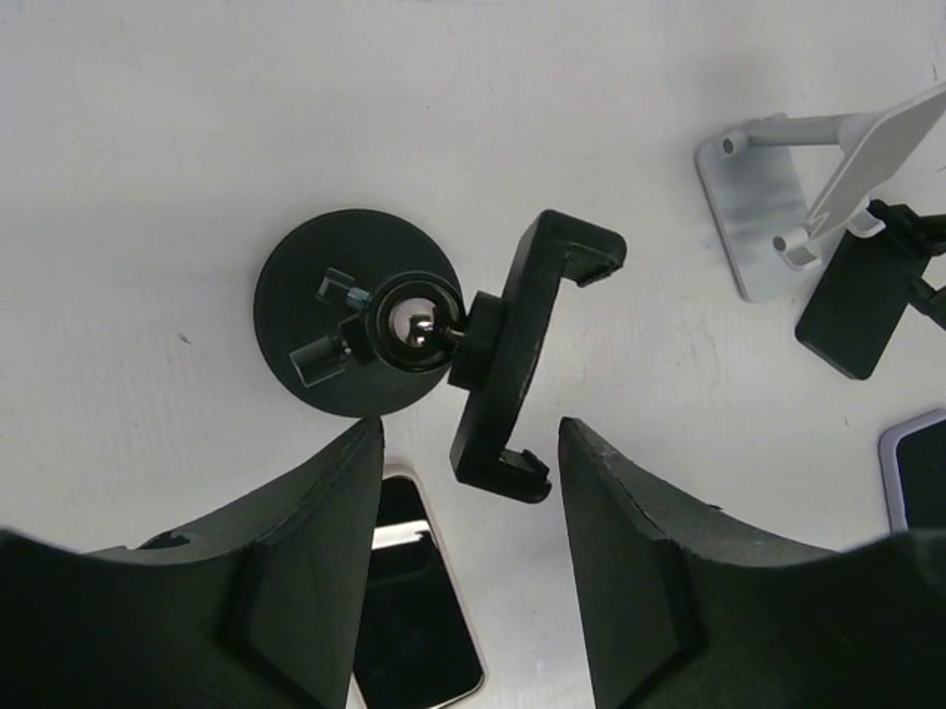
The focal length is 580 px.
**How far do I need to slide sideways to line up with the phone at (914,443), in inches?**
Right: 12.7 in.

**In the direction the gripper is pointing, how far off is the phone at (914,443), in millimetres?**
140 mm.

